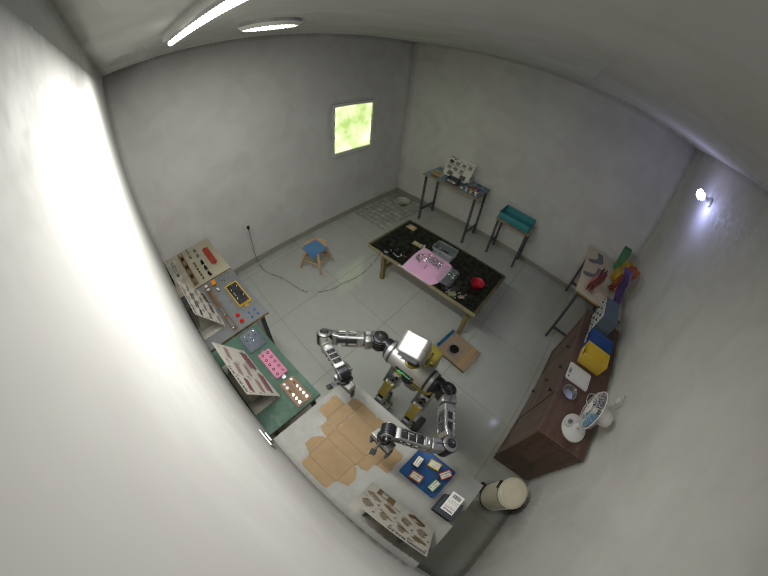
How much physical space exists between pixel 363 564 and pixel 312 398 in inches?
51.02

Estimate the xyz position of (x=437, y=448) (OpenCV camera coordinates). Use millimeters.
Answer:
(222, 665, 1064)

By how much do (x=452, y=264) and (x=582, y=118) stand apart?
2.326m

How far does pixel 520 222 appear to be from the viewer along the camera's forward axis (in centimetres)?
351.6

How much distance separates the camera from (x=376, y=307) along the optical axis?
3114 mm

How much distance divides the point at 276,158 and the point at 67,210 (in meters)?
3.123

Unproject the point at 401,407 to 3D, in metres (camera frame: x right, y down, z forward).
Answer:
(0.151, 1.034, 2.366)

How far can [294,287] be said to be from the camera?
3.208 metres

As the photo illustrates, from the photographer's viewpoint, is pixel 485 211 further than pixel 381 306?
Yes

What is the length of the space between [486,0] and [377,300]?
9.514 feet

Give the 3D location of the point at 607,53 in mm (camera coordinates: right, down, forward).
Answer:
(665, -698, 472)

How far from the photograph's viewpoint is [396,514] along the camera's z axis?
1082 mm

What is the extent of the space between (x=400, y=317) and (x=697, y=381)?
2.656 meters

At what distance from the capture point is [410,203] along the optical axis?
4680 millimetres

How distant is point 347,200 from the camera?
4134 mm

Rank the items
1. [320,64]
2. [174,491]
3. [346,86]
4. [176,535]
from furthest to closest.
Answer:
[346,86] → [320,64] → [174,491] → [176,535]

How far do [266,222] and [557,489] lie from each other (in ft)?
12.535

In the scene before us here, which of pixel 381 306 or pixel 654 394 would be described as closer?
pixel 654 394

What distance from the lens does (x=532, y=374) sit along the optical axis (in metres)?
2.653

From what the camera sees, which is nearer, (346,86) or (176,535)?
(176,535)

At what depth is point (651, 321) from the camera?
5.038ft

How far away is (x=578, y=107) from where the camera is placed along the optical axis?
2.287 metres

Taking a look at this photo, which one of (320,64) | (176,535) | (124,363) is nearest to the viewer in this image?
(176,535)
